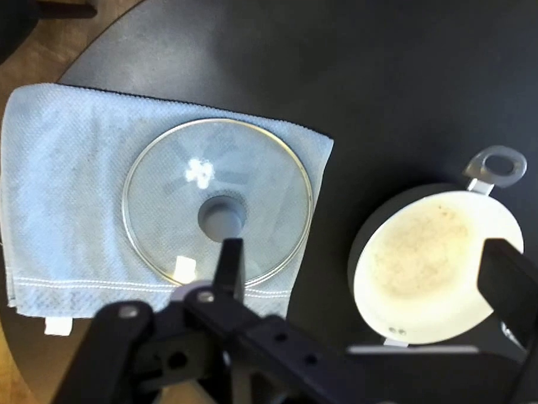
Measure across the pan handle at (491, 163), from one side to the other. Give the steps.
Physical size: about 6.1 cm
Edges: (485, 148), (502, 187)
Size in pixels = sqrt((502 - 485)^2 + (187 - 148)^2) = 43 px
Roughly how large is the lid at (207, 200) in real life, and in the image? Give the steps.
Physical size: about 26.4 cm
Edges: (122, 197), (311, 205)
Size in pixels = sqrt((311 - 122)^2 + (205 - 197)^2) = 189 px
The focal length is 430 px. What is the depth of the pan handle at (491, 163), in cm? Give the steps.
Distance from the camera = focal length * physical size / size in pixels = 430 * 6.1 / 43 = 61.0 cm
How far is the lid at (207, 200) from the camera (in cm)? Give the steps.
Distance from the camera = focal length * physical size / size in pixels = 430 * 26.4 / 189 = 60.1 cm
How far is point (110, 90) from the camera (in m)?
0.540
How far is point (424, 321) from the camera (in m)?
0.730
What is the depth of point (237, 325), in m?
0.099
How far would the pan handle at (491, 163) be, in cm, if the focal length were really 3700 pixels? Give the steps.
Distance from the camera = focal length * physical size / size in pixels = 3700 * 6.1 / 43 = 524.9 cm
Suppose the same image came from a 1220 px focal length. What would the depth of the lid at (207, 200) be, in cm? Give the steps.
Distance from the camera = focal length * physical size / size in pixels = 1220 * 26.4 / 189 = 170.4 cm
